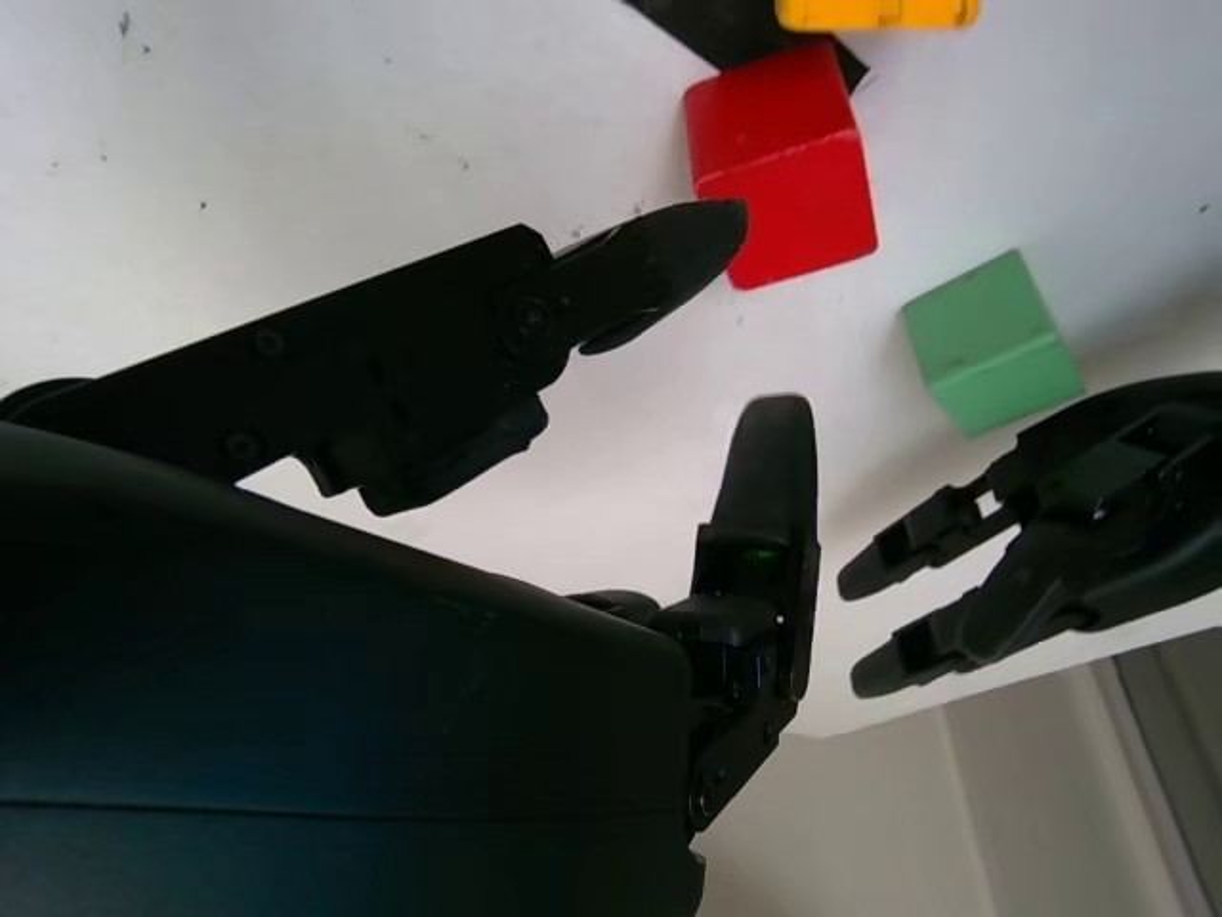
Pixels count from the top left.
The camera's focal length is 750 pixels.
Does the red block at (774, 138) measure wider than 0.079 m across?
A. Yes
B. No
B.
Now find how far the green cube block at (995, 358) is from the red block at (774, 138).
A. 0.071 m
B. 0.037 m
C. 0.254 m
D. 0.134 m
D.
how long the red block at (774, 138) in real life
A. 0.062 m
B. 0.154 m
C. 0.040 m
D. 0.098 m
A.
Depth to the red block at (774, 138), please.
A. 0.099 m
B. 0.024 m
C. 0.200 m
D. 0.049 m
C.
